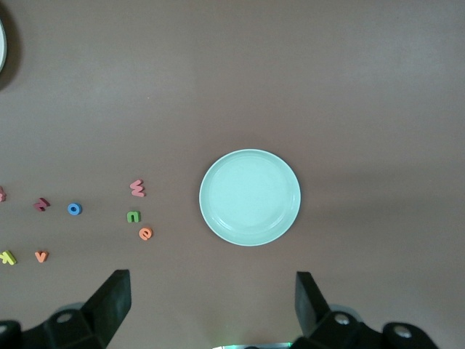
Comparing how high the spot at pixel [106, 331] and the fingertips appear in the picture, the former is lower.
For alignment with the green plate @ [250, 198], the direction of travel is right.
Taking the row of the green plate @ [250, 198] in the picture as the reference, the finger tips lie below it.
